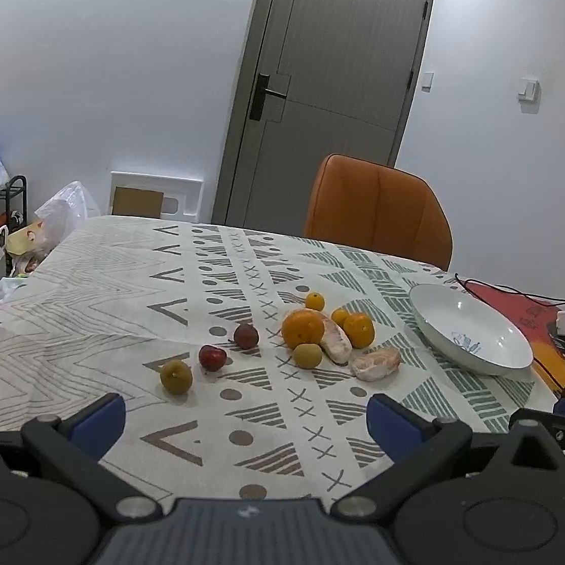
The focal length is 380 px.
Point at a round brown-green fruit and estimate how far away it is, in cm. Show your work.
Pixel: (176, 375)
Endpoints: (176, 360), (176, 394)
Span in the image = 394 - 360 = 34 px
Physical span ≈ 2.8 cm
Depth = focal length · physical span / span in the image = 380 · 2.8 / 34 = 31.3 cm
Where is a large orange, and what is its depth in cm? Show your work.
Pixel: (303, 327)
Endpoints: (281, 332), (323, 323)
Span in the image = √((323 - 281)² + (332 - 323)²) = 43 px
Physical span ≈ 4.4 cm
Depth = focal length · physical span / span in the image = 380 · 4.4 / 43 = 38.9 cm
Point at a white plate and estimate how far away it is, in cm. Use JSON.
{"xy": [460, 327], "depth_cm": 50.7}
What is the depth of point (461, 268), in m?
1.31
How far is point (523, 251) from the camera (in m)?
0.98
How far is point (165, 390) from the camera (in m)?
0.30
